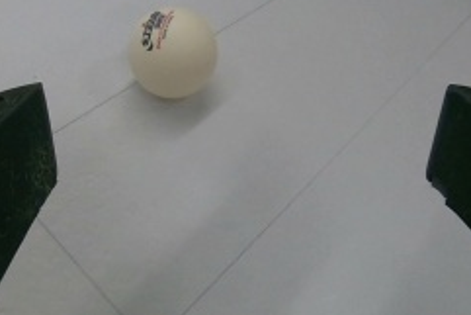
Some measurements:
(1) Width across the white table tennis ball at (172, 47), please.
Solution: 3.6 centimeters
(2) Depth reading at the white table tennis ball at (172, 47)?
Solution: 17.2 centimeters
